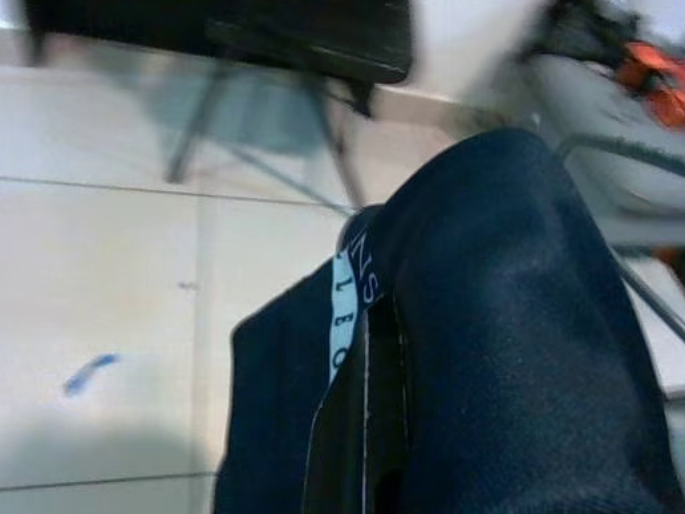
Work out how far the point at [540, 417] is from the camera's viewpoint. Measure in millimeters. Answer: Close to 70 millimeters.
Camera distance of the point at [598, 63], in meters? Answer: Around 1.075 meters.
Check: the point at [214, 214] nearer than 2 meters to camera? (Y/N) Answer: Y
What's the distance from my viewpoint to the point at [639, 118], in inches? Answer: That's 39.2 inches.
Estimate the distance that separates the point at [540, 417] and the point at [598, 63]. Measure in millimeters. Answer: The distance is about 1202 millimeters.
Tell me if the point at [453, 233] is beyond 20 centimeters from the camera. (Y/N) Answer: N
